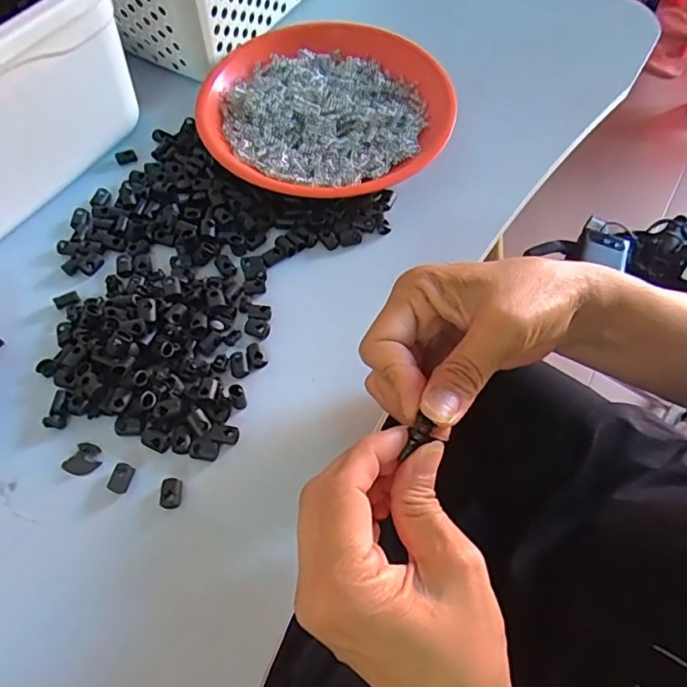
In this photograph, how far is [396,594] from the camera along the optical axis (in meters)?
0.202

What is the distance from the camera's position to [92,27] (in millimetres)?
353

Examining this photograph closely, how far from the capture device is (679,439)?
0.474m

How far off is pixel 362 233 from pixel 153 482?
0.214m

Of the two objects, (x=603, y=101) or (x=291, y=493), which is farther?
(x=603, y=101)

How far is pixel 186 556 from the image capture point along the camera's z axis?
0.921 feet

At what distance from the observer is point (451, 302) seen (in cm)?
26.6

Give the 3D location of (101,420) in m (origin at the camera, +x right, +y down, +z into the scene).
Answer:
(-0.139, 0.044, 0.312)

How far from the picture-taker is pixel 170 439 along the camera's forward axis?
0.305 meters

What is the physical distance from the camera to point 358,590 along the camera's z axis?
0.196 meters

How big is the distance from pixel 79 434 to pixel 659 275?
31.78 inches

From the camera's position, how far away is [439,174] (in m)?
0.789

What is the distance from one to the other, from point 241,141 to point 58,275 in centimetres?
16.2

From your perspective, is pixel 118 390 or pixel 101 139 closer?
pixel 118 390

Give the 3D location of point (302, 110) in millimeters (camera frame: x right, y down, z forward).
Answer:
(-32, -182, 425)

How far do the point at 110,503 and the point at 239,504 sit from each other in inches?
2.69

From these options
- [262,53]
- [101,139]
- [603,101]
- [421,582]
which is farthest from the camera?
[603,101]

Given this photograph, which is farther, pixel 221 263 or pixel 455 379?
pixel 221 263

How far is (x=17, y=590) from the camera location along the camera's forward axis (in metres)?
0.267

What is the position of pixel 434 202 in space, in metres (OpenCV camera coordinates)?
(0.138, -0.214, 0.822)

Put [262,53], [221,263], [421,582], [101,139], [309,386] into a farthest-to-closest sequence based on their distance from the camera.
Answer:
1. [262,53]
2. [101,139]
3. [221,263]
4. [309,386]
5. [421,582]

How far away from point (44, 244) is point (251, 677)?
1.005ft

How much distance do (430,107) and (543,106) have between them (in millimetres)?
318
